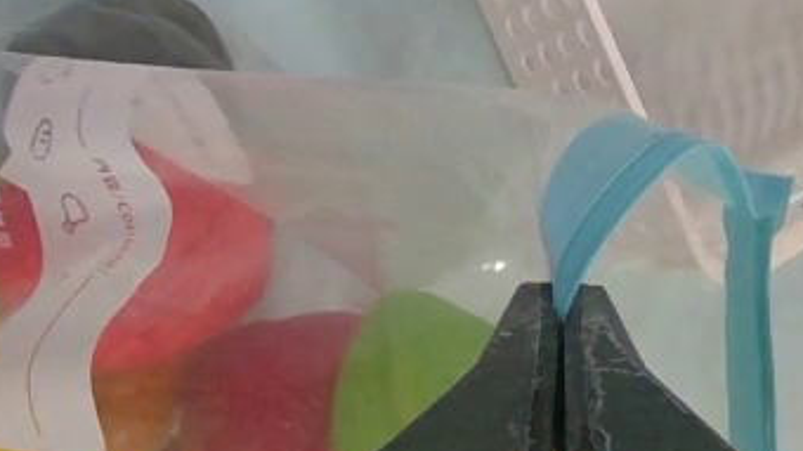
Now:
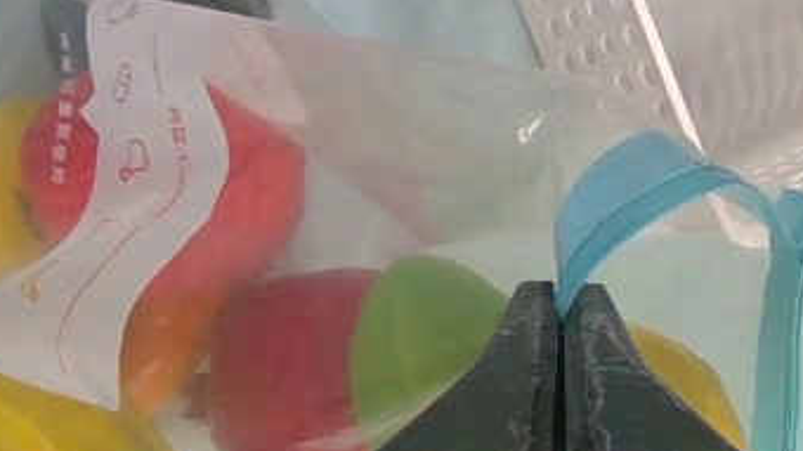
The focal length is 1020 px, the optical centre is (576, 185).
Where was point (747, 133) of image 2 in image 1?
[736, 157]
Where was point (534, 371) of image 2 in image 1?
on the gripper
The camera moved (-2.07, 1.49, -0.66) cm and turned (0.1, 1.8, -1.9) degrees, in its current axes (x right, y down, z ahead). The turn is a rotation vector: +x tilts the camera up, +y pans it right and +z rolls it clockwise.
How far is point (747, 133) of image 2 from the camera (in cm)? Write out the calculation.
Same point in image 1: (736, 157)
Lens distortion: small
With the camera's turn undone = (736, 157) rotated by (-0.1, -1.8, 1.9) degrees = (704, 164)
Shift in x = 704 - 747 = -43 px
Pixels from centre = 704 - 576 = 128 px
Depth = (focal length × move right - pixels from centre × move ahead) / shift = (1020 × (-2.07) - 128 × (-0.66)) / (-43) = (-2111.4 - (-84.48)) / (-43) = -2026.92 / (-43) = 47.1 cm
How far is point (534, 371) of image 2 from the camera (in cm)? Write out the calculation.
Same point in image 1: it moves with the camera, so can't triangulate
Depth ≈ 10.8 cm
